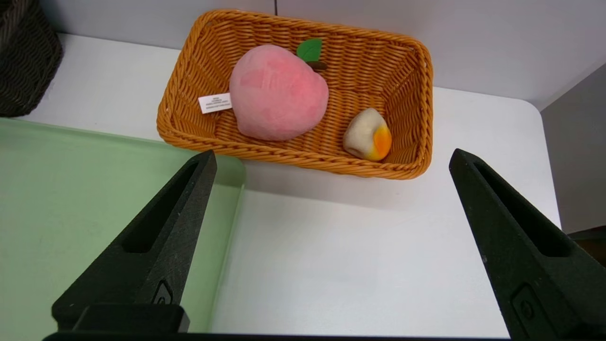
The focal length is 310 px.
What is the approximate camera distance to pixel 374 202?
39.6cm

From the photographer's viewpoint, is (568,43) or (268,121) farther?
(568,43)

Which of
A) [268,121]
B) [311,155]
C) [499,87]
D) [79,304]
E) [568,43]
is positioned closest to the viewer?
[79,304]

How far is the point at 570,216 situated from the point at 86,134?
1090mm

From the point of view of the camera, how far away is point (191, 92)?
0.37 metres

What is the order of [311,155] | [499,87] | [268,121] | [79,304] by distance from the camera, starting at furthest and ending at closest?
[499,87]
[268,121]
[311,155]
[79,304]

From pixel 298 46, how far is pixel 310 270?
279 mm

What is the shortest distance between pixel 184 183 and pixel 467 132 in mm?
448

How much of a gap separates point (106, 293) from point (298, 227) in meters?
0.32

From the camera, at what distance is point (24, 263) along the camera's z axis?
34.6cm

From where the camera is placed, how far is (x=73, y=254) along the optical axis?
13.87 inches

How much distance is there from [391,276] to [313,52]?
0.29m

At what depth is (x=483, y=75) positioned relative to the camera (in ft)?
1.44

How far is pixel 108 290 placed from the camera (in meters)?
0.06

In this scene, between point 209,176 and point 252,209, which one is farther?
point 252,209

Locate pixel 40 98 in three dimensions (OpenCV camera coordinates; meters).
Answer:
(-0.384, -0.107, 0.440)

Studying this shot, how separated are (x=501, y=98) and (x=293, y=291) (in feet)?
1.39

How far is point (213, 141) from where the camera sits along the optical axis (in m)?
0.32

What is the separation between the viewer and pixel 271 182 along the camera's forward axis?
0.40 meters

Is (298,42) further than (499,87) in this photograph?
No

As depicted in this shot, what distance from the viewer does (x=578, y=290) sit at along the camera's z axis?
0.06m

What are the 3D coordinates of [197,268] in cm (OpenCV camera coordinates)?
(-12.4, 11.0, 35.2)

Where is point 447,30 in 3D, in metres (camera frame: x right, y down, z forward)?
(0.176, -0.176, 0.379)
